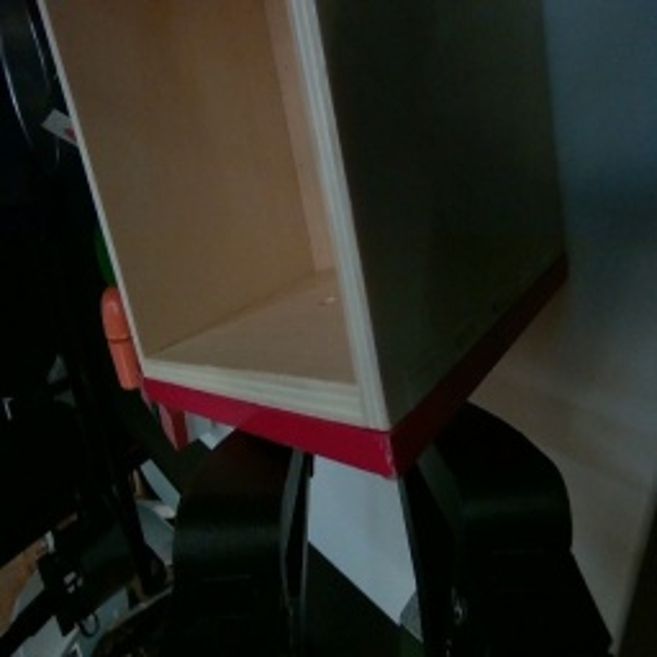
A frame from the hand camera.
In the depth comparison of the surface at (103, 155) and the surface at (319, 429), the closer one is the surface at (319, 429).
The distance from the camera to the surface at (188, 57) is 138 mm.
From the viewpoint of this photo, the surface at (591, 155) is 101 mm away.
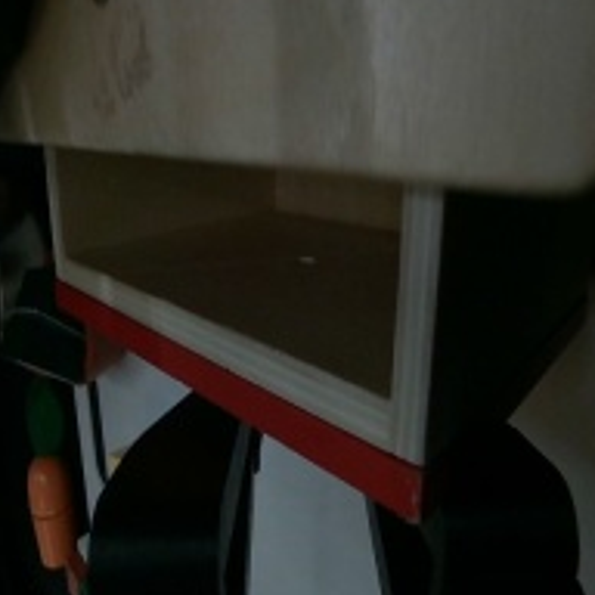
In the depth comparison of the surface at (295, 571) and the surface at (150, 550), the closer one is the surface at (150, 550).
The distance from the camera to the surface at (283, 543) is 227 mm.
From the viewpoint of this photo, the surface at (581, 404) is 130 mm away.
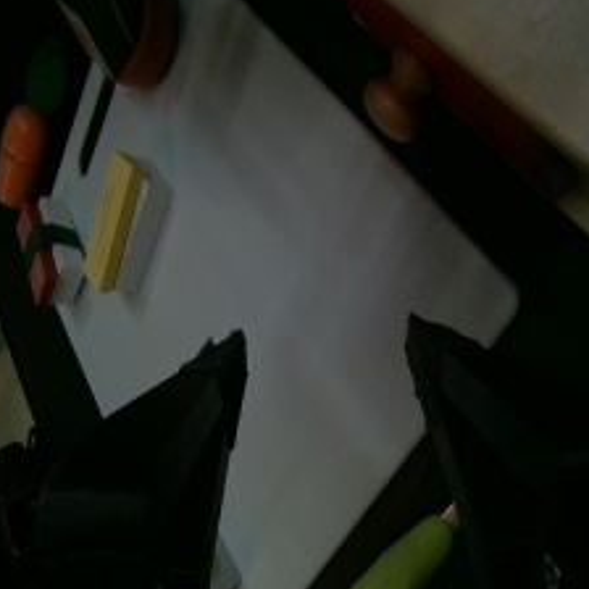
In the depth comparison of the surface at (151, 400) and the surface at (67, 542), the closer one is the surface at (67, 542).
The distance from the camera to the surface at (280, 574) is 233 mm.
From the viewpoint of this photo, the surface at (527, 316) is 163 mm away.
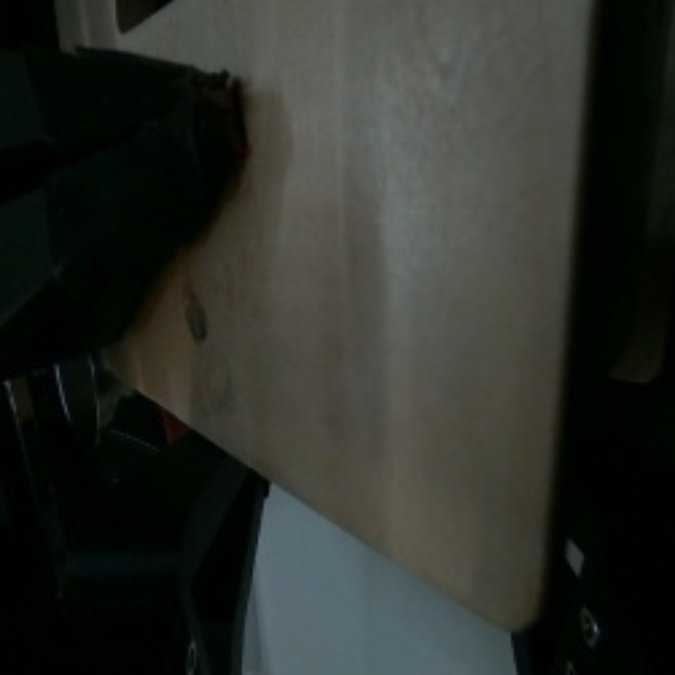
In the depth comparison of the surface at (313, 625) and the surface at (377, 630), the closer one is the surface at (377, 630).
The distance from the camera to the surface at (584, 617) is 76 mm.
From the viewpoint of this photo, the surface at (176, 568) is 70 mm away.
